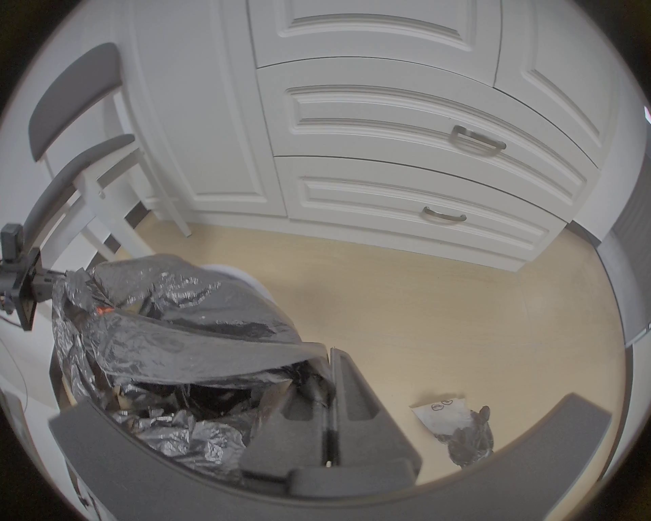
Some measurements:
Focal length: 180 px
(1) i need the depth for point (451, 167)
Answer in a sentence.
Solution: Point (451, 167) lies at roughly 26.8cm from the camera.
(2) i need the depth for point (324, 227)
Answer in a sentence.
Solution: Point (324, 227) lies at roughly 50.3cm from the camera.
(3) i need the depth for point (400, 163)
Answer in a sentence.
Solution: Point (400, 163) lies at roughly 29.9cm from the camera.
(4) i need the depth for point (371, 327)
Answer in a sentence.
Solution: Point (371, 327) lies at roughly 38.0cm from the camera.
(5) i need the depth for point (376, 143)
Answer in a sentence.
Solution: Point (376, 143) lies at roughly 28.1cm from the camera.
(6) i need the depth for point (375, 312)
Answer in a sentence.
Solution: Point (375, 312) lies at roughly 40.1cm from the camera.
